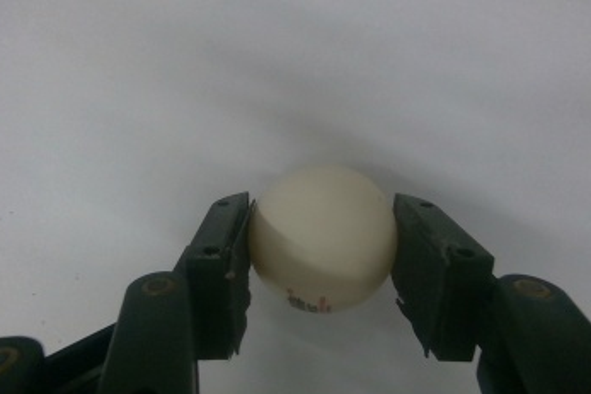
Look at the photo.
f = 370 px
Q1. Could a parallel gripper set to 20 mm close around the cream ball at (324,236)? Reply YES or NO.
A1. NO.

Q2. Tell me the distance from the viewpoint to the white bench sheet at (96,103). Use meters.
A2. ~0.140 m.

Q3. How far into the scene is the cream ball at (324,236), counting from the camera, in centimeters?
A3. ~8.4 cm.

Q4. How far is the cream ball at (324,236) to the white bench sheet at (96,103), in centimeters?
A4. ~10.8 cm.

